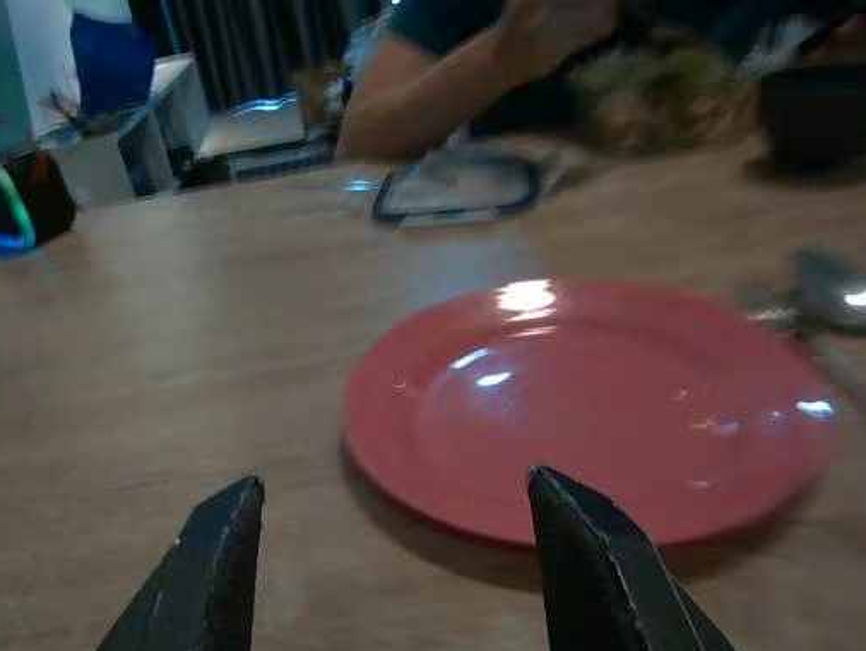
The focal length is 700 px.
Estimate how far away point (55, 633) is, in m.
0.28
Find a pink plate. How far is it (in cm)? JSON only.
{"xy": [639, 389], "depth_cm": 31.9}
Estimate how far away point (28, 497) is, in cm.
35.3
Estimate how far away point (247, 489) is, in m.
0.10
